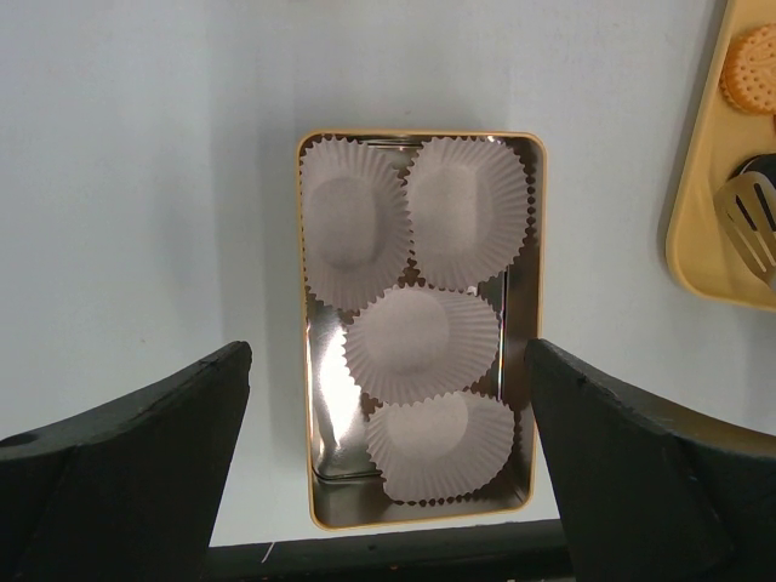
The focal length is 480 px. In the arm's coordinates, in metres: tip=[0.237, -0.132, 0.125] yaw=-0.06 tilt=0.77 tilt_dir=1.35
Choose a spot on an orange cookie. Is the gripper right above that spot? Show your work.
Orange cookie: at (747, 84)
Going straight down, the gripper lands at: (360, 308)
Error right in the picture ≈ 0.222 m
Error up in the picture ≈ 0.120 m
Picture right, in the arm's axes = (cos(yaw), sin(yaw)) = (cos(-0.06), sin(-0.06)) = (0.998, -0.060)
Picture up, in the arm's axes = (-sin(yaw), cos(yaw)) = (0.060, 0.998)
Move = error right · picture right + error up · picture up = 0.222 · (0.998, -0.060) + 0.120 · (0.060, 0.998) = (0.229, 0.106) m
New position = tip + move = (0.237, -0.132) + (0.229, 0.106) = (0.466, -0.026) m
Length of the move = √(0.229² + 0.106²) = 0.252 m
Lined up (within 0.02 m)? 0.252 ≥ 0.02, so no
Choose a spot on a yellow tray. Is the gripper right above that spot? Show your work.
Yellow tray: at (705, 261)
Going straight down, the gripper lands at: (360, 308)
Error right in the picture ≈ 0.217 m
Error up in the picture ≈ 0.019 m
Picture right, in the arm's axes = (cos(yaw), sin(yaw)) = (cos(-0.06), sin(-0.06)) = (0.998, -0.060)
Picture up, in the arm's axes = (-sin(yaw), cos(yaw)) = (0.060, 0.998)
Move = error right · picture right + error up · picture up = 0.217 · (0.998, -0.060) + 0.019 · (0.060, 0.998) = (0.218, 0.006) m
New position = tip + move = (0.237, -0.132) + (0.218, 0.006) = (0.455, -0.126) m
Length of the move = √(0.218² + 0.006²) = 0.218 m
Lined up (within 0.02 m)? 0.218 ≥ 0.02, so no
